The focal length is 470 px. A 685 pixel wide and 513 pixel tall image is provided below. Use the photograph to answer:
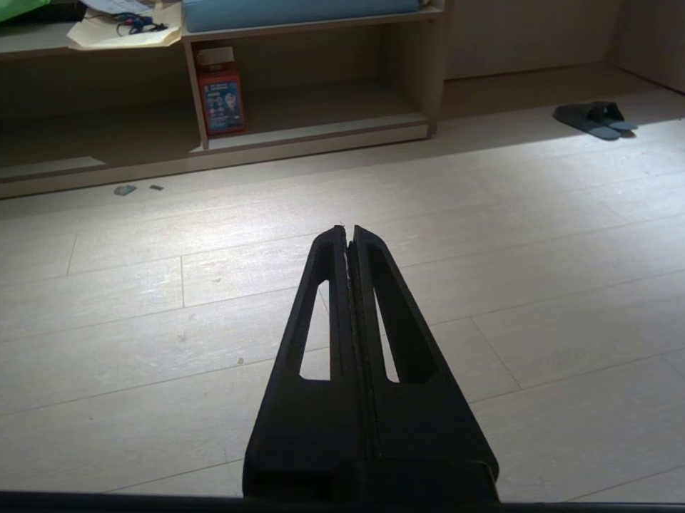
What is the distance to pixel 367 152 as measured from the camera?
162.2 cm

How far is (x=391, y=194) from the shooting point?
4.645 feet

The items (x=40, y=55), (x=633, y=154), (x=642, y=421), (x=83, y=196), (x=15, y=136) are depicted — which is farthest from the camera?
(x=633, y=154)

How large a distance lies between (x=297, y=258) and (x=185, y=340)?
0.349 meters

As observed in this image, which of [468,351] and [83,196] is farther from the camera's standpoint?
[83,196]

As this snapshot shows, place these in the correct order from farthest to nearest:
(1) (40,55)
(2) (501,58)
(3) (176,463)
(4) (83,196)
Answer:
(2) (501,58), (4) (83,196), (1) (40,55), (3) (176,463)

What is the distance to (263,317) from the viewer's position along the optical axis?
1009 millimetres

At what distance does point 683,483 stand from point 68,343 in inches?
44.99

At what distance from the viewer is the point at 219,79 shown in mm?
1455

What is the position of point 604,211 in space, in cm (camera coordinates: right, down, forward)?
(73.6, -12.6, 136.1)

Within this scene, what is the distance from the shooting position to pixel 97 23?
129.3 cm

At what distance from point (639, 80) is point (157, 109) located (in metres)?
2.087

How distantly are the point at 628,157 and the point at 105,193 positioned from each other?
5.648ft

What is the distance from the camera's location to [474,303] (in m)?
1.064

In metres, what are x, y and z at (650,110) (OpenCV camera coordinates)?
(1.210, -0.575, 1.913)

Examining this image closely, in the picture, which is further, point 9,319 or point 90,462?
point 9,319

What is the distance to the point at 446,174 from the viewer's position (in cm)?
151.4

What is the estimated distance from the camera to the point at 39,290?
1.050 metres

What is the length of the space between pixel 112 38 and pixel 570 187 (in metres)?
1.387

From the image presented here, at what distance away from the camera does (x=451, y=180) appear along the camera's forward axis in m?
1.490

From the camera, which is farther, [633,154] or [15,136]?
[633,154]

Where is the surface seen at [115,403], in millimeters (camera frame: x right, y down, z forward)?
(-425, 276, 832)

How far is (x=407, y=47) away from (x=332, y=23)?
435 mm
